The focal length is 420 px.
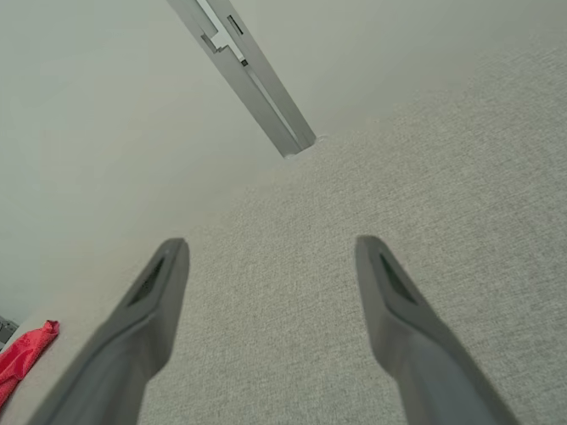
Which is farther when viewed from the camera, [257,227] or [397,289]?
[257,227]

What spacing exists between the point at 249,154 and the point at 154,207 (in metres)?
0.254

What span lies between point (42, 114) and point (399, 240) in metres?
0.776

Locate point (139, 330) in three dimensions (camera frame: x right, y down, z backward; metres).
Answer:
(-0.028, 0.023, -0.079)

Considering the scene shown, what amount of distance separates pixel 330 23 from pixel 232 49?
0.168 meters

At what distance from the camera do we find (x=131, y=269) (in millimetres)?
504

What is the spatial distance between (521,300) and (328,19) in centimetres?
59.0

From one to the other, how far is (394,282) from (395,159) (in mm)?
271

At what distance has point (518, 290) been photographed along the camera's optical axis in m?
0.211

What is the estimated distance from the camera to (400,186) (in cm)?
31.8

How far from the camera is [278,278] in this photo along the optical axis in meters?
0.318

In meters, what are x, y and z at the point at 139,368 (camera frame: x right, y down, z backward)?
(-0.027, 0.029, -0.076)

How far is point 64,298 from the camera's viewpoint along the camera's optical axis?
22.64 inches

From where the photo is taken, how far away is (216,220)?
1.524ft

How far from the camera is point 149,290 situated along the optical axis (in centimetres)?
9.0

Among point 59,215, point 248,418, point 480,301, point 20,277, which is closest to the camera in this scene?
point 480,301

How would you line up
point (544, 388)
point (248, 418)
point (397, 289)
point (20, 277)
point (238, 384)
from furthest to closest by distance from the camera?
point (20, 277)
point (238, 384)
point (248, 418)
point (544, 388)
point (397, 289)

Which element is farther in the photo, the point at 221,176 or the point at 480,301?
the point at 221,176

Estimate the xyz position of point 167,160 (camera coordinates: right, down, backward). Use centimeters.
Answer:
(-23.5, -10.5, -84.0)

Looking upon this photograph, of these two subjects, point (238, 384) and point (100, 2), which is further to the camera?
point (100, 2)

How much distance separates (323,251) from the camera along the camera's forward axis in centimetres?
31.1

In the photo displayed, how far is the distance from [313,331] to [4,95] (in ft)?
2.643

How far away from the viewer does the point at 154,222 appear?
93.1 centimetres
